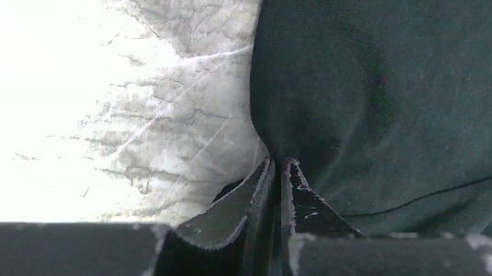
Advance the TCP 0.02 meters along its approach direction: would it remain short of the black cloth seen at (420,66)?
yep

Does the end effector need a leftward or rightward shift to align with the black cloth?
right

